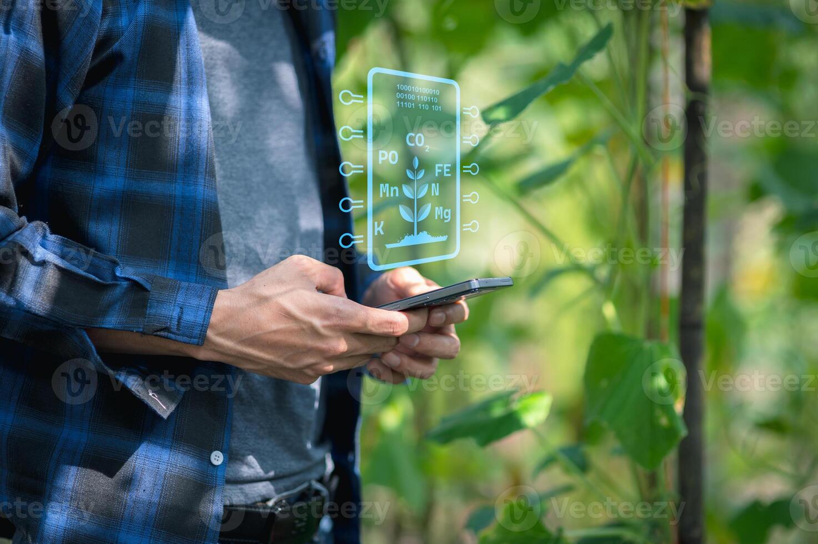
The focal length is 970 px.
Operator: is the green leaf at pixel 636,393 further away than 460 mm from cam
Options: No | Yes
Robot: Yes
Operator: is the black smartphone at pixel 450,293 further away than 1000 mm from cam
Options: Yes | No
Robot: No
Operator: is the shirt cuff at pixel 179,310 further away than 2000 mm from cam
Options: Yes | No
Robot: No
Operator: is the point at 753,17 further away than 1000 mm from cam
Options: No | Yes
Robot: Yes
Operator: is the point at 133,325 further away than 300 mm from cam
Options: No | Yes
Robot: Yes
